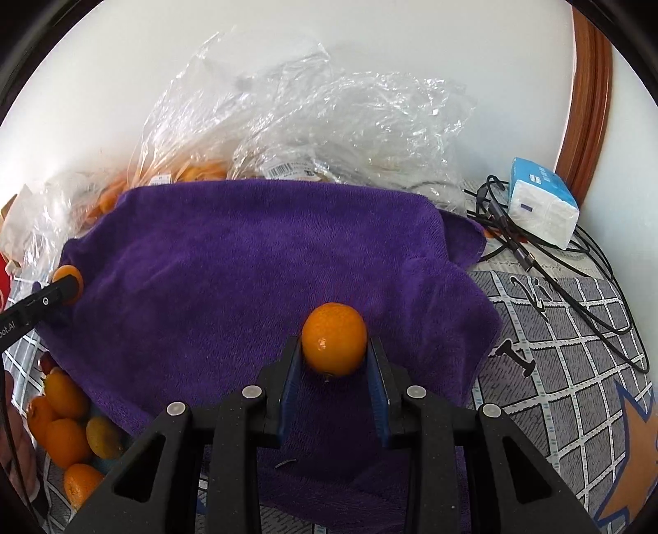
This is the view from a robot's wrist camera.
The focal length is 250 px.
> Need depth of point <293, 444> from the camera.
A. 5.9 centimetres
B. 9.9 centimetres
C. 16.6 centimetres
B. 9.9 centimetres
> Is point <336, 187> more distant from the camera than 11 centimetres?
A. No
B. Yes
B. Yes
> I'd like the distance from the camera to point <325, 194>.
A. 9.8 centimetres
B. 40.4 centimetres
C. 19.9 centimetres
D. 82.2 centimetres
C. 19.9 centimetres
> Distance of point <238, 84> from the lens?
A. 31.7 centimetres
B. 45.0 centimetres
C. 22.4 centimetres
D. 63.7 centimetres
C. 22.4 centimetres
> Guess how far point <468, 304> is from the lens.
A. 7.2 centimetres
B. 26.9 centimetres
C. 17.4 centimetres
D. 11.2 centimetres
D. 11.2 centimetres
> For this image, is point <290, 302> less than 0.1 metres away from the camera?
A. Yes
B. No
B. No
